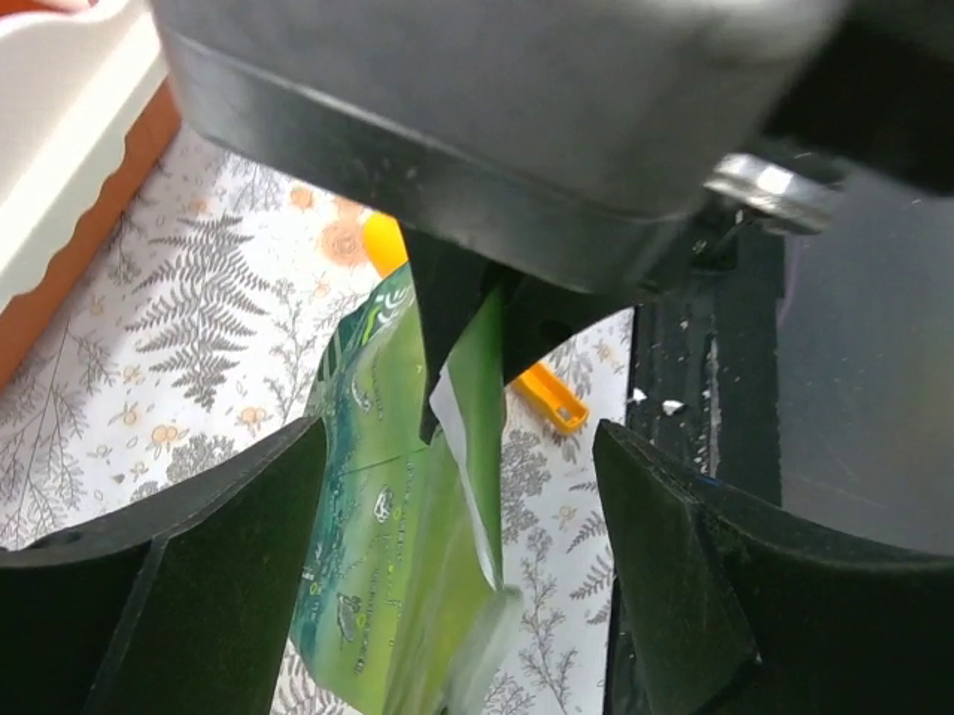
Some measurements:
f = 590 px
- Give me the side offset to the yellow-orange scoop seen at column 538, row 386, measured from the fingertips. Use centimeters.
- Right by 5.3cm.
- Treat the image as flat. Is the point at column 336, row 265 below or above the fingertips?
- Above.
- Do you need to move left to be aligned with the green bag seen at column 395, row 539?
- Yes.
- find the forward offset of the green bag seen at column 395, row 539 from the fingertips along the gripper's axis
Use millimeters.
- 11mm.
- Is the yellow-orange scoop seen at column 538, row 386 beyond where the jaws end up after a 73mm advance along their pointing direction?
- Yes.
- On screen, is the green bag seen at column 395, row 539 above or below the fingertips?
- Below.
